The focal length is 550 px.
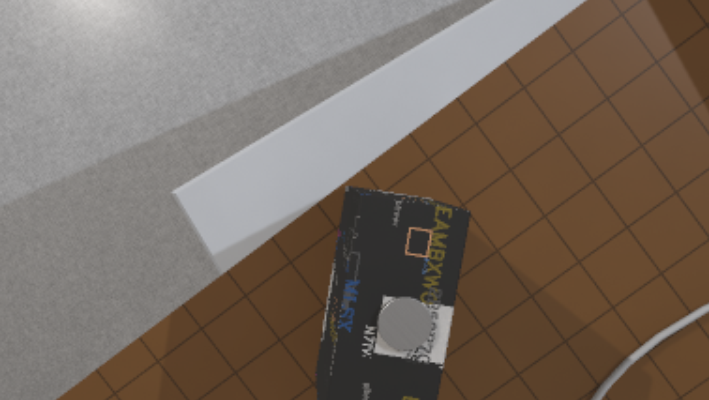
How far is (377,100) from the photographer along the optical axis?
0.834 ft

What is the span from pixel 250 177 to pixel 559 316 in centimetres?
15.8

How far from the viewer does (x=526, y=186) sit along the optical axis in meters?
0.264

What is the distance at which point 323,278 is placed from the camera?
25.8 centimetres

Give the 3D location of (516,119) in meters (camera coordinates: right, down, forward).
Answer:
(0.072, -0.037, 0.261)

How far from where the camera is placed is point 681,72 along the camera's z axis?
267mm

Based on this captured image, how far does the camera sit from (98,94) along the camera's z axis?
829 mm

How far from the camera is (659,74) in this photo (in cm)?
26.6

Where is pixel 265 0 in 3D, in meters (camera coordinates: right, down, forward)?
(-0.143, -0.315, 0.847)

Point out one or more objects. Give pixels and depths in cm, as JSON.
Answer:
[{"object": "box", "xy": [379, 273], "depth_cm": 19.8}, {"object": "coin", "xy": [404, 323], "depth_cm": 19.9}]

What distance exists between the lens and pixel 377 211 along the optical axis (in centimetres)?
19.6

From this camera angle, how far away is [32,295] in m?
0.842
